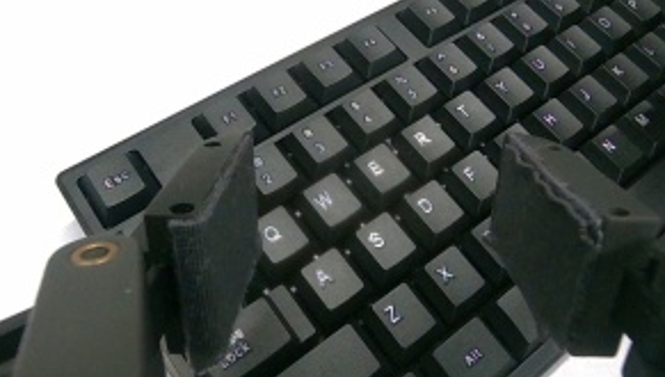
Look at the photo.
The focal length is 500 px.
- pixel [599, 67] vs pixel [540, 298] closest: pixel [540, 298]
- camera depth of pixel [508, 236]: 10.1 centimetres
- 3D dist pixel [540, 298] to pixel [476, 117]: 8.5 centimetres
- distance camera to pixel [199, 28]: 19.9 centimetres
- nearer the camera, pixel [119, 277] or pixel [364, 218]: pixel [119, 277]
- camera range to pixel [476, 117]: 16.2 centimetres
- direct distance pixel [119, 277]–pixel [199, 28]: 15.0 centimetres
